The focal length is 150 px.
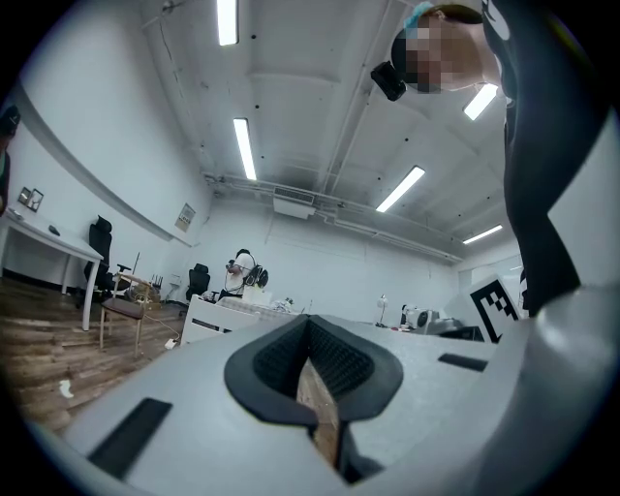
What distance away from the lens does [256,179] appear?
2.574 m

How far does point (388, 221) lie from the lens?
404.6 cm

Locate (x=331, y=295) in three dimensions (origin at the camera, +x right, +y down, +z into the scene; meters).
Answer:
(0.562, 1.213, 3.357)

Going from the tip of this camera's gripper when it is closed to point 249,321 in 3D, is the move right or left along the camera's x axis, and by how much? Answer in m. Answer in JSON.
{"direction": "left", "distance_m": 0.300}

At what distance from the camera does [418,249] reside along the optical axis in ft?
12.319

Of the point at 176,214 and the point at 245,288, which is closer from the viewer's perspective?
the point at 245,288

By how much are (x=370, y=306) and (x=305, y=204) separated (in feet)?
9.747

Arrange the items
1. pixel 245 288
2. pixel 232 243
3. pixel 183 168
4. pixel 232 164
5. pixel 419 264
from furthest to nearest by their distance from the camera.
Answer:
pixel 419 264, pixel 232 243, pixel 232 164, pixel 183 168, pixel 245 288

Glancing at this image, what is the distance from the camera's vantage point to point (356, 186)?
3.304 metres

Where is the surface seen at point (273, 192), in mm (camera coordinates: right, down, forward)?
(-749, -1153, 3021)

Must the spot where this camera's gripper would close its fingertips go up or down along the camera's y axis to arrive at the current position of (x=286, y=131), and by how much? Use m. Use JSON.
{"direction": "up", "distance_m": 2.046}

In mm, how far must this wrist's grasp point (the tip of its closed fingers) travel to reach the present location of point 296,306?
3360

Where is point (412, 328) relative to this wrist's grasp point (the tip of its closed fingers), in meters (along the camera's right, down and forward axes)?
(1.287, 0.991, 1.338)

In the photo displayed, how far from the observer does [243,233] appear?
11.439 ft

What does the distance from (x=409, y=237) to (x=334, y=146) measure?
3504 mm

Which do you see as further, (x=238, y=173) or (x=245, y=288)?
(x=238, y=173)

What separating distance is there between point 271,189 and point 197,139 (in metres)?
1.900

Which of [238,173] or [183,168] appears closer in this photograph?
[183,168]

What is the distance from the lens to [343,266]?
141.88 inches

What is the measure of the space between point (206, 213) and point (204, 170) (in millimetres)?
1149

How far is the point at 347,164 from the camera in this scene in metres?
2.772

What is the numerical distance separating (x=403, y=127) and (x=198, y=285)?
197.35 inches

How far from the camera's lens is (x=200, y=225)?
10.664 feet

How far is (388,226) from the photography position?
3.998 meters

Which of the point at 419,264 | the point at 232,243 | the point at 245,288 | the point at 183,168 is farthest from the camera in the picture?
the point at 419,264

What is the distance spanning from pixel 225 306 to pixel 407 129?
150.96 inches

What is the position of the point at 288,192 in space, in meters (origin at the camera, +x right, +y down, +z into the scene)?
(-0.430, -1.143, 3.020)
